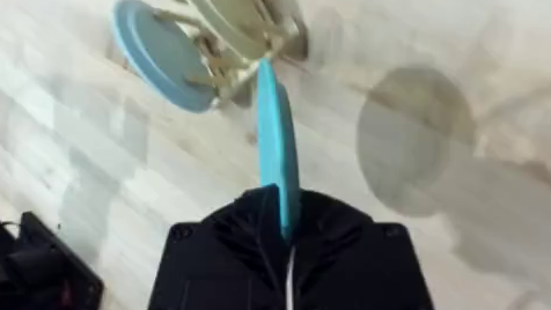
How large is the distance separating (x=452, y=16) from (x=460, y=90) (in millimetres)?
54

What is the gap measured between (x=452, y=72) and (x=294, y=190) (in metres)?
0.201

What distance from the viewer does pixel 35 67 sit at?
62.0 centimetres

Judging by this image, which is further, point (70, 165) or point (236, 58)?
point (70, 165)

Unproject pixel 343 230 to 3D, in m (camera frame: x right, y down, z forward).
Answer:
(0.025, 0.028, 0.155)

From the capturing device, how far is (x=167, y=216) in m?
0.503

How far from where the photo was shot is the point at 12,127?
67.6 cm

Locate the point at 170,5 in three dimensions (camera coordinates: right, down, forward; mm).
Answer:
(-112, -160, 460)

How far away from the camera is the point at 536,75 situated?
0.930 ft

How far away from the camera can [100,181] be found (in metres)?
0.566

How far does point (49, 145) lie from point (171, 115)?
0.847 ft

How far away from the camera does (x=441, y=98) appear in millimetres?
319

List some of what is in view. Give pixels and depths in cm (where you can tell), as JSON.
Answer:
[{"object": "turquoise plate", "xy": [274, 139], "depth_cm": 18.0}, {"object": "dish rack", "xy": [240, 63]}]

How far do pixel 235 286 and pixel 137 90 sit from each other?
16.63 inches

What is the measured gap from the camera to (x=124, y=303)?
566 millimetres

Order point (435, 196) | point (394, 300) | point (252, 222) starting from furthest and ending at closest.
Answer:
1. point (435, 196)
2. point (252, 222)
3. point (394, 300)

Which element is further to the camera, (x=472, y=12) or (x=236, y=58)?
(x=236, y=58)

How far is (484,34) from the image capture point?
11.72 inches
